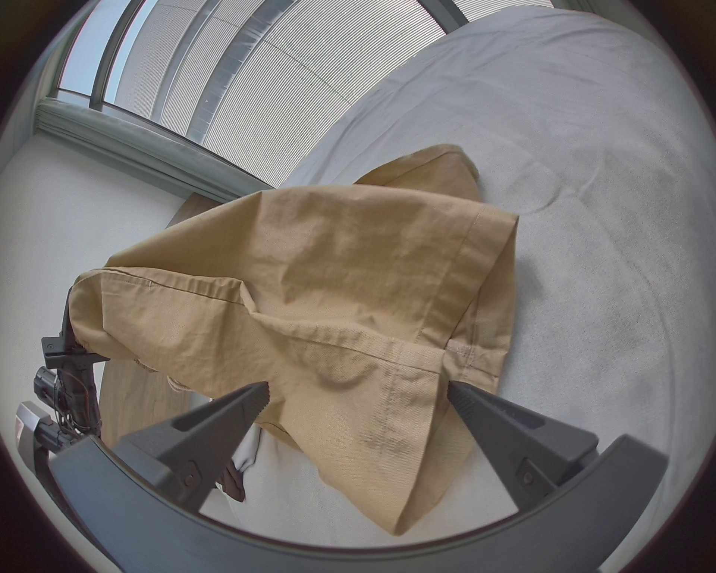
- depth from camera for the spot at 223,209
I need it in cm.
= 15.4
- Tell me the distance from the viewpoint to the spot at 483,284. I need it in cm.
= 10.1
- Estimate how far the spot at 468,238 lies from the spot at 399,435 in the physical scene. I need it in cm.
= 10.9
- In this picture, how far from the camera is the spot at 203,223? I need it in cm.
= 15.0
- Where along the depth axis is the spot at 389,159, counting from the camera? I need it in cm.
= 25.1
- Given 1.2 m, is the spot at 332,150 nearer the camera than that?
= yes
